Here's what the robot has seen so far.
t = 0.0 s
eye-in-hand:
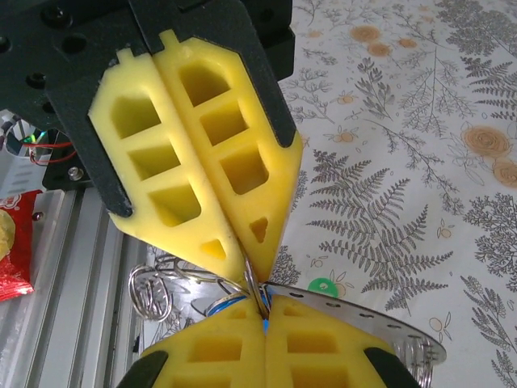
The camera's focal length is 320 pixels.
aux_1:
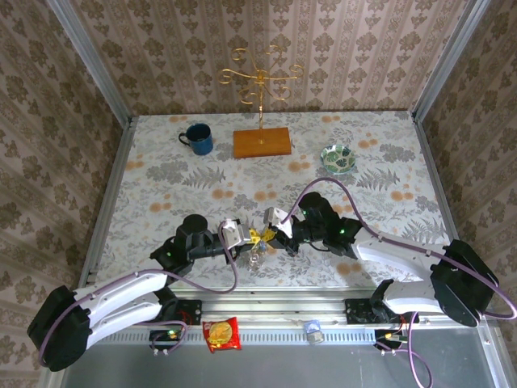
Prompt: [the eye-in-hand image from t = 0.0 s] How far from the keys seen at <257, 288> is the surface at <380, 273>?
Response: They're about 0.181 m apart.

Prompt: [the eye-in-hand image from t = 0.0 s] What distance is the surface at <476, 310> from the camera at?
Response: It's roughly 0.214 m from the lens.

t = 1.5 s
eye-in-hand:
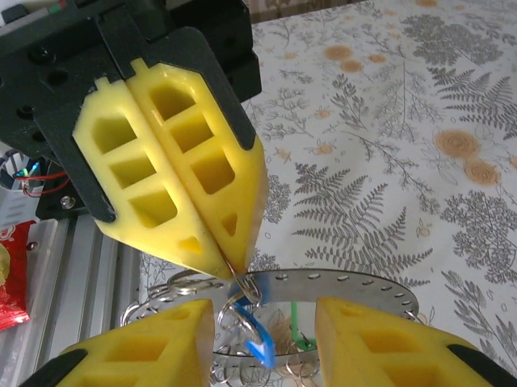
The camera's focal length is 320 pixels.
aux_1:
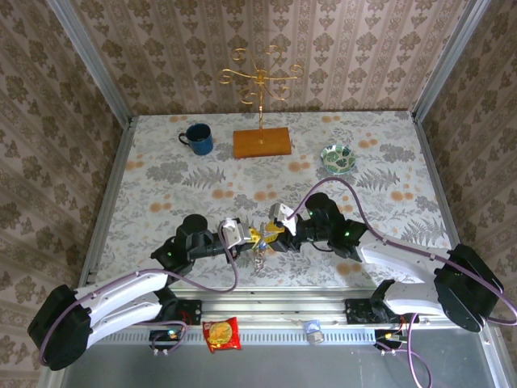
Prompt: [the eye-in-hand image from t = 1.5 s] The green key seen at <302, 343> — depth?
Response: Around 0.218 m.

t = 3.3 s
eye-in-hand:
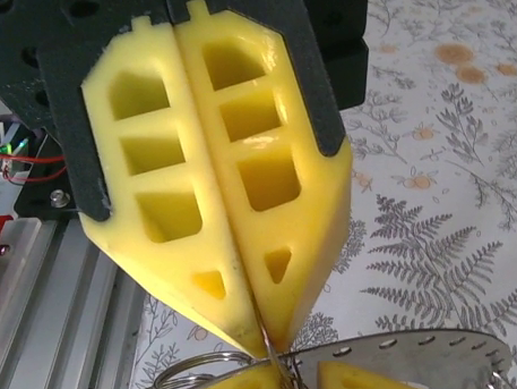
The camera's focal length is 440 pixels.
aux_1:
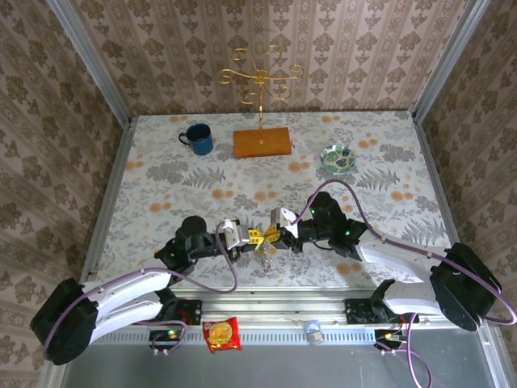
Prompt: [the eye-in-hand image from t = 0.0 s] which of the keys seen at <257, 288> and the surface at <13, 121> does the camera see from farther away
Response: The more distant is the surface at <13, 121>.

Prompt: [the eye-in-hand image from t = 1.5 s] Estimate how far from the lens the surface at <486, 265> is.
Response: Roughly 0.237 m from the viewpoint.

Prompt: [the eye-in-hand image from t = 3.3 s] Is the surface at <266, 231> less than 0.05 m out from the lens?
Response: no

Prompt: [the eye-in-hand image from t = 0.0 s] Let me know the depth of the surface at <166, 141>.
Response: I'd estimate 0.076 m.

